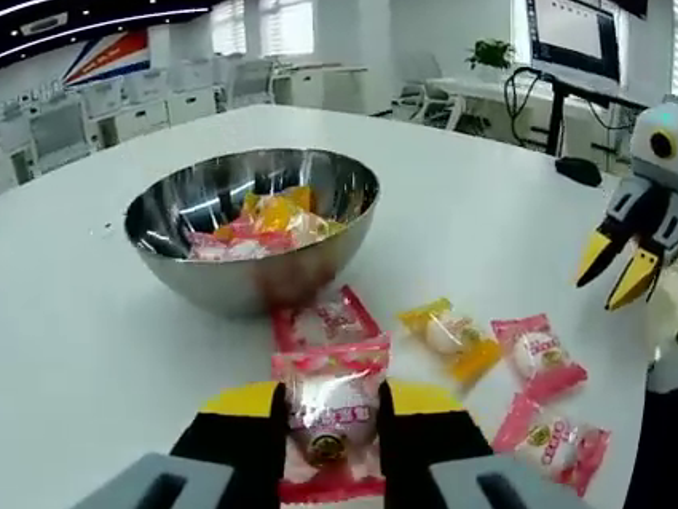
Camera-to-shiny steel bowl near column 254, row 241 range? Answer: From the lens, the shiny steel bowl near column 254, row 241 is about 24.6 cm away.
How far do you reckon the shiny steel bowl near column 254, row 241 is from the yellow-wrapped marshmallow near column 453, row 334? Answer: The distance separating the shiny steel bowl near column 254, row 241 and the yellow-wrapped marshmallow near column 453, row 334 is roughly 15.7 cm.
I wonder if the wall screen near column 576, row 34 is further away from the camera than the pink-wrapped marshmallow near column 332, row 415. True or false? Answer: True.
